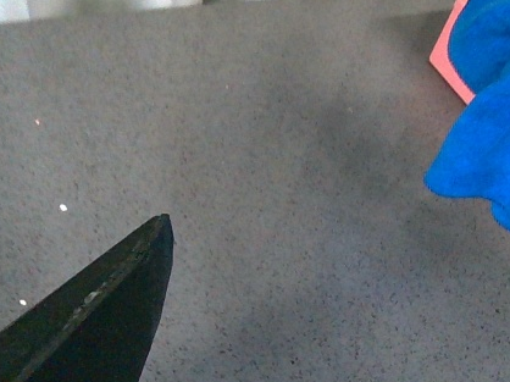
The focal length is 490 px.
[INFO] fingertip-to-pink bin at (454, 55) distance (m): 0.231
